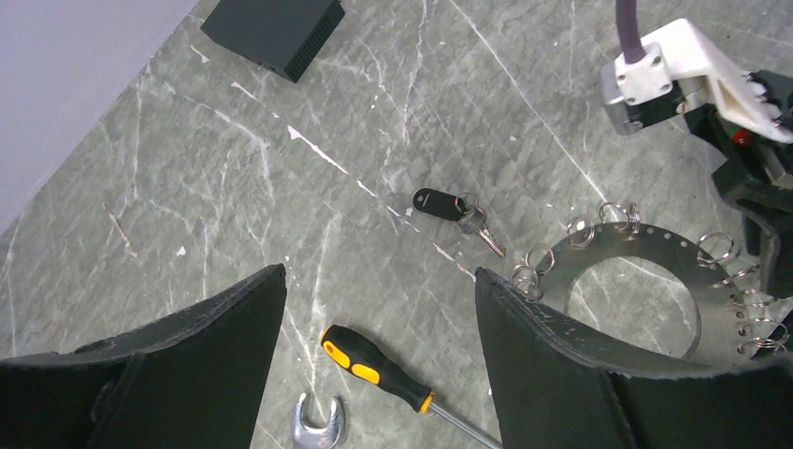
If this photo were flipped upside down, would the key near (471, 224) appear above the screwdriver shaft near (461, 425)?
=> no
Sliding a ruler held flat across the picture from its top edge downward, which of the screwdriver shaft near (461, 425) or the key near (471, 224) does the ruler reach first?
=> the key
